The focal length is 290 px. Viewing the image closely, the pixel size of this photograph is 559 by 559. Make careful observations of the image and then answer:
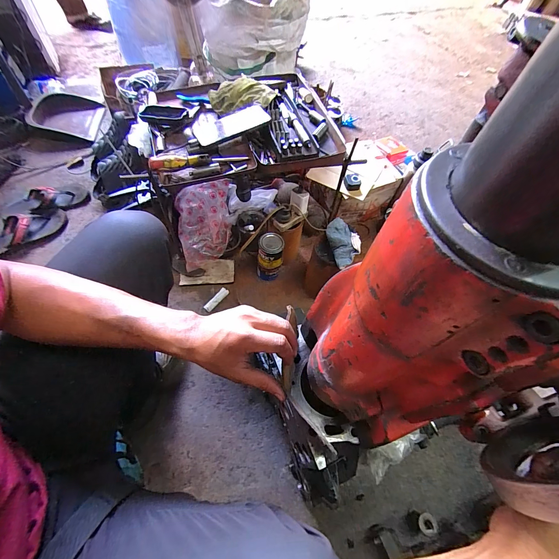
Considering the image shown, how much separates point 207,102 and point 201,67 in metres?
0.152

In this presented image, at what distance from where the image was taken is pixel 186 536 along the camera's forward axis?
0.294 metres

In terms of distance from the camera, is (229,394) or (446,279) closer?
(446,279)

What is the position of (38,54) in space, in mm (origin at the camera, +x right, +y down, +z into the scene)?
(-1166, -1089, 1393)

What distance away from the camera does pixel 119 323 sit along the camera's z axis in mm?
339

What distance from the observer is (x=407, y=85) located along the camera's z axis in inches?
59.16

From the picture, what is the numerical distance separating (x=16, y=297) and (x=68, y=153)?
3.662ft

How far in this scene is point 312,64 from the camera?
1686mm

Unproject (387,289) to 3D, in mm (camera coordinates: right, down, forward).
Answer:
(60, 6, 159)

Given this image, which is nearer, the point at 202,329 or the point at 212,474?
the point at 202,329

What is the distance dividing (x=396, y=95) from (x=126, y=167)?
1388 millimetres

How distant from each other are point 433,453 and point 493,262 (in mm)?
772

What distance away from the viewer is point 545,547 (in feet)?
0.519

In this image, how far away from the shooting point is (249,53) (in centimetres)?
90.9

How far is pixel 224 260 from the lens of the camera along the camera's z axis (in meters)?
0.903

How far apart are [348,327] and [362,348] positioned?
19 millimetres

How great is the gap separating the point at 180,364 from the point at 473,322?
2.404 ft

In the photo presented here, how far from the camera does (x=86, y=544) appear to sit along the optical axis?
304 mm

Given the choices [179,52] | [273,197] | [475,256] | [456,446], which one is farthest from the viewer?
[179,52]

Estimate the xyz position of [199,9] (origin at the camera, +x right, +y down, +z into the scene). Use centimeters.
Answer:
(-22.0, -74.3, 79.1)

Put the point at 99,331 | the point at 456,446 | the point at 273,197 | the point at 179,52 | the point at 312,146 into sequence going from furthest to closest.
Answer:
the point at 179,52 > the point at 273,197 > the point at 456,446 > the point at 312,146 > the point at 99,331

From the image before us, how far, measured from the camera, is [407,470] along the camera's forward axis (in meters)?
0.661

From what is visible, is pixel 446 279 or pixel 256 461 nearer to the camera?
pixel 446 279
